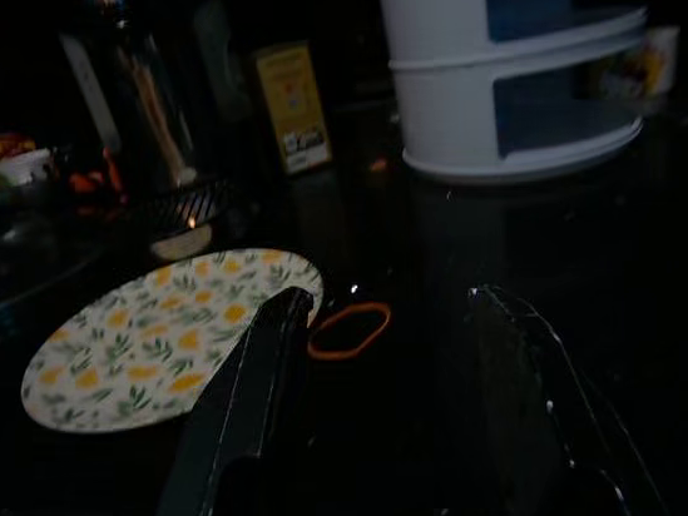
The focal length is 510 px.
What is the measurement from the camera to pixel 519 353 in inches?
3.25

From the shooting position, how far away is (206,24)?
0.479m

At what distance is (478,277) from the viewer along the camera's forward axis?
12.72 inches

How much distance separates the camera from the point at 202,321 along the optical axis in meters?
0.337

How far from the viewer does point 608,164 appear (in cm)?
44.2

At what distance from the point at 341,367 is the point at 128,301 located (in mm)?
199

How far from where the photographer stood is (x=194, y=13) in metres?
0.466

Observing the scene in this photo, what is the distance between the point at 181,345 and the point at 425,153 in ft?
0.962

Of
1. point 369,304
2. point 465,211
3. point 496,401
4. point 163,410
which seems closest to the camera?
point 496,401

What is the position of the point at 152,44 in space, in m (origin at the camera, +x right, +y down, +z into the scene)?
(-0.164, -0.183, 0.432)

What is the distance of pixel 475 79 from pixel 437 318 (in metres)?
0.226

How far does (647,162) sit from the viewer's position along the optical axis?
16.90 inches

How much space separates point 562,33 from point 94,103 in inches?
16.77

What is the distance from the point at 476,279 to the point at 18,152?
65.6 centimetres

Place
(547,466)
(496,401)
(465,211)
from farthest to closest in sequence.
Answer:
1. (465,211)
2. (496,401)
3. (547,466)

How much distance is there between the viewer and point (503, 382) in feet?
0.291

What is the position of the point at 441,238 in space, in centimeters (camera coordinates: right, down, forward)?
(7.4, -1.5, 38.4)

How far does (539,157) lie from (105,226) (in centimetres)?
45.5

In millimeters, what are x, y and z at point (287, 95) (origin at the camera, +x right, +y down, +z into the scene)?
(-65, -186, 578)

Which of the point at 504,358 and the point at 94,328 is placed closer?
the point at 504,358

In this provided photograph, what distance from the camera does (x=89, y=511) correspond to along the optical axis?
22.2 centimetres

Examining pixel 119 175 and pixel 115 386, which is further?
pixel 119 175
